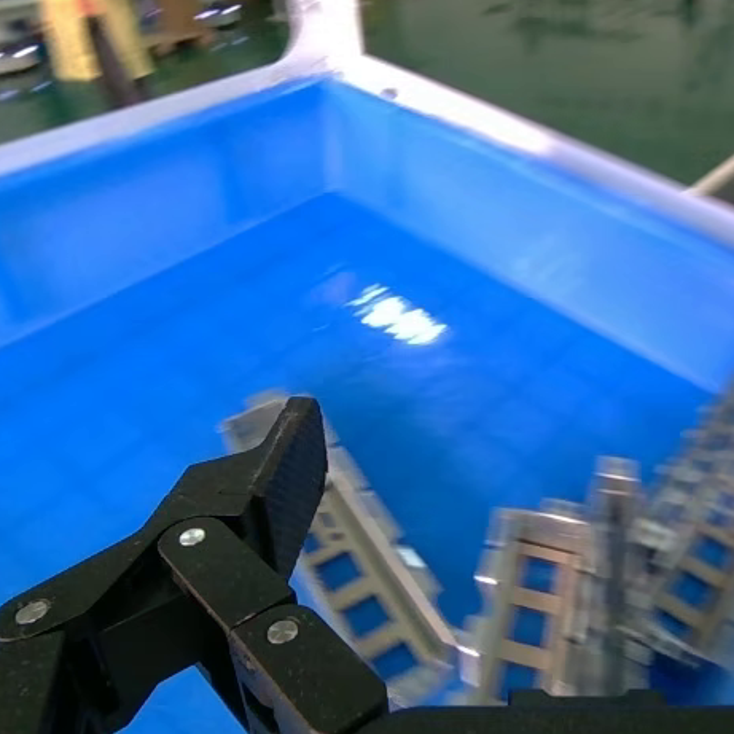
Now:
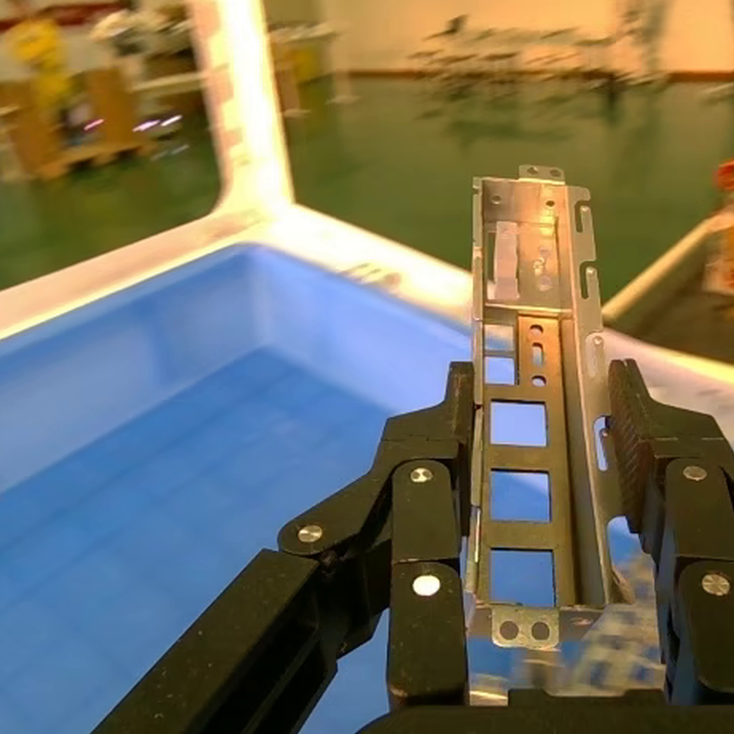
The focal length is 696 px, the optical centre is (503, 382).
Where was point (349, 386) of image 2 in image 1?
[420, 231]
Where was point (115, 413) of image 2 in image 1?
[186, 242]
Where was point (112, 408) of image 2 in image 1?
[183, 237]
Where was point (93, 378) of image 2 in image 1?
[165, 203]
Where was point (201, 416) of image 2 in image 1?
[271, 251]
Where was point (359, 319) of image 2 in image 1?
[433, 157]
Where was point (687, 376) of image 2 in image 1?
out of view
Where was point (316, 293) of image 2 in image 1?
[389, 130]
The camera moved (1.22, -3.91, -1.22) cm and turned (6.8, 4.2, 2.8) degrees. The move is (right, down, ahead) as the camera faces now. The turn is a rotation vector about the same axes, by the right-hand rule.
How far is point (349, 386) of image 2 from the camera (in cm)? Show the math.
Match in image 1: (420, 231)
Lens distortion: small
Without the rotation = (420, 231) rotated by (-6.8, -4.2, -2.8) degrees = (364, 320)
Disparity in y = 320 - 386 = -66 px
Pixels from centre = 320 - 382 = -62 px
Depth = (focal length * move down - pixels from centre * move ahead) / disparity = (696 * (-3.91) - (-62) * (-1.22)) / (-66) = (-2721.36 - 75.64) / (-66) = -2797 / (-66) = 42.4 cm
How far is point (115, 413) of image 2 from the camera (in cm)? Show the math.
Match in image 1: (186, 242)
Lens distortion: small
Without the rotation = (186, 242) rotated by (-6.8, -4.2, -2.8) degrees = (123, 340)
Disparity in y = 340 - 413 = -73 px
Pixels from centre = 340 - 382 = -42 px
Depth = (focal length * move down - pixels from centre * move ahead) / disparity = (696 * (-3.91) - (-42) * (-1.22)) / (-73) = (-2721.36 - 51.24) / (-73) = -2772.6 / (-73) = 38.0 cm
